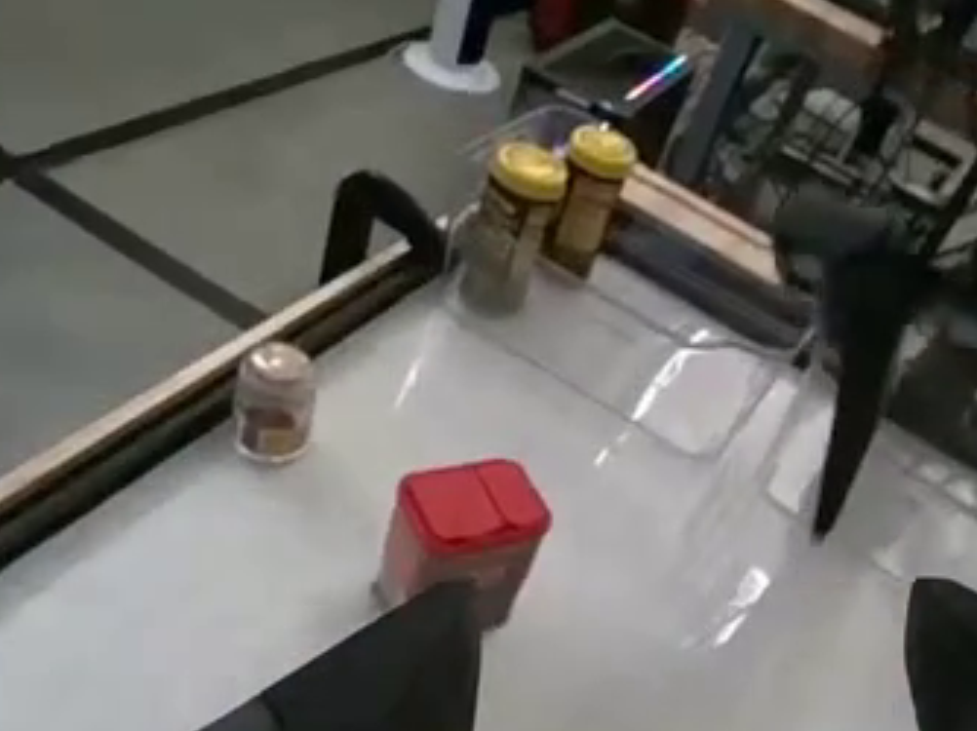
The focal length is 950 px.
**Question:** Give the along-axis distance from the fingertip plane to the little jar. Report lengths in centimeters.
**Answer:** Approximately 37.7 centimeters.

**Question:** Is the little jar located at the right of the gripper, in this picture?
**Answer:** No.

